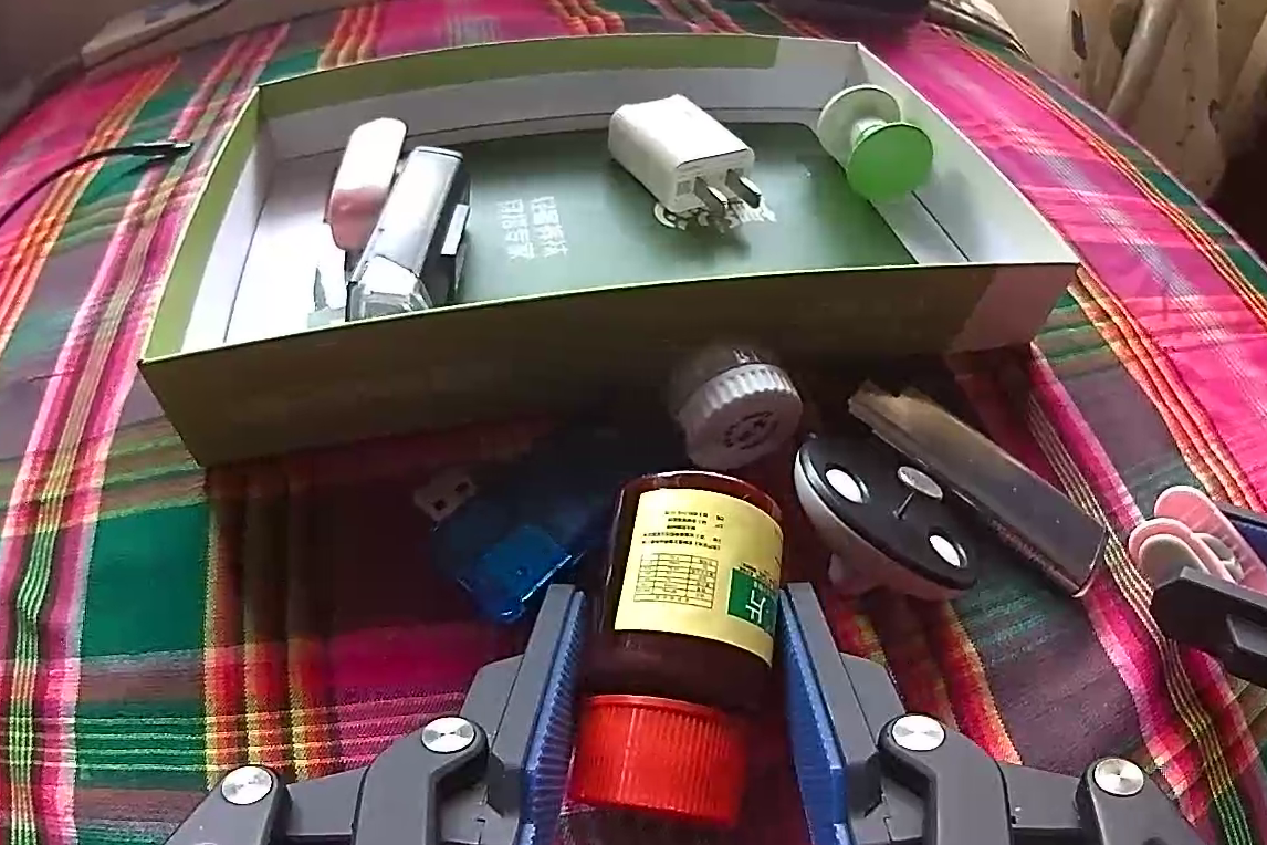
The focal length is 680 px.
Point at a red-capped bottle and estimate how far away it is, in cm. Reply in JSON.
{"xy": [678, 657], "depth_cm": 9.7}
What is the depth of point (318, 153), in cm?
21.8
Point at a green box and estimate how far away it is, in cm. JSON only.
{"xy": [610, 293], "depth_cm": 13.3}
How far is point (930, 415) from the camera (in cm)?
15.8
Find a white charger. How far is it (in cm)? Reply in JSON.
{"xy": [684, 158], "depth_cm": 19.5}
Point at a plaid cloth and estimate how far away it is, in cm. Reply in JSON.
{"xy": [266, 613], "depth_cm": 11.9}
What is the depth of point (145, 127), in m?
0.239
